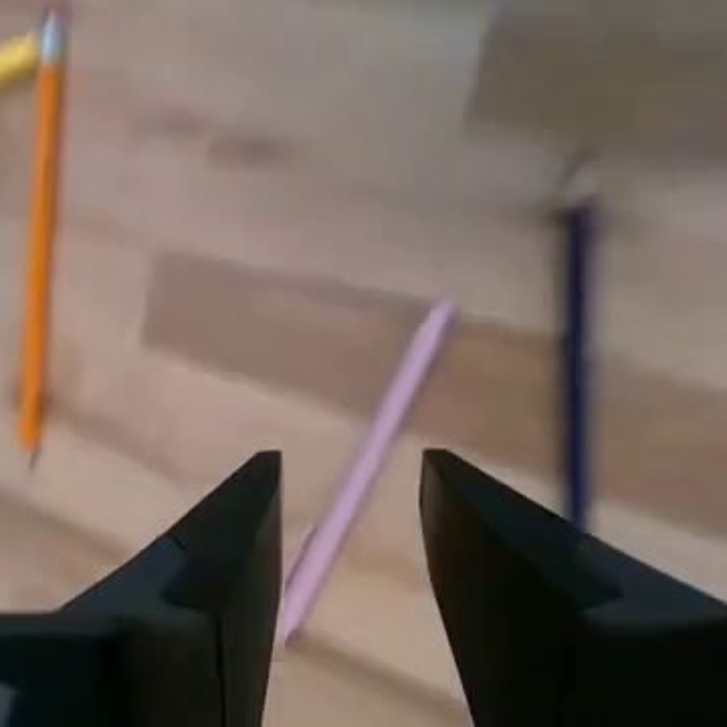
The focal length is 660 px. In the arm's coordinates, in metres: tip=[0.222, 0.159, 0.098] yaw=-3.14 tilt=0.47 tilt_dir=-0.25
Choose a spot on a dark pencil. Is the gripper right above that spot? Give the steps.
Dark pencil: at (574, 344)
Where the gripper would land: (489, 343)
Gap right in the picture ≈ 0.025 m
Gap up in the picture ≈ 0.003 m
Picture right, in the arm's axes = (cos(yaw), sin(yaw)) = (cos(-3.14), sin(-3.14)) = (-1.000, -0.002)
Picture up, in the arm's axes = (-sin(yaw), cos(yaw)) = (0.002, -1.000)
Move = gap right × picture right + gap up × picture up = 0.025 × (-1.000, -0.002) + 0.003 × (0.002, -1.000) = (-0.025, -0.003) m
Target = tip + move = (0.222, 0.159) + (-0.025, -0.003) = (0.197, 0.156) m
Distance to move = √((-0.025)² + (-0.003)²) = 0.025 m
Lined up (within 0.02 m)? 0.025 ≥ 0.02, so no
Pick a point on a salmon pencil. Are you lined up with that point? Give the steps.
Salmon pencil: at (374, 455)
Where the gripper would land: (489, 343)
Gap right in the picture ≈ -0.035 m
Gap up in the picture ≈ -0.041 m
Picture right, in the arm's axes = (cos(yaw), sin(yaw)) = (cos(-3.14), sin(-3.14)) = (-1.000, -0.002)
Picture up, in the arm's axes = (-sin(yaw), cos(yaw)) = (0.002, -1.000)
Move = gap right × picture right + gap up × picture up = -0.035 × (-1.000, -0.002) + (-0.041) × (0.002, -1.000) = (0.035, 0.041) m
Target = tip + move = (0.222, 0.159) + (0.035, 0.041) = (0.257, 0.200) m
Distance to move = √(0.035² + 0.041²) = 0.054 m
Lined up (within 0.02 m)? 0.054 ≥ 0.02, so no
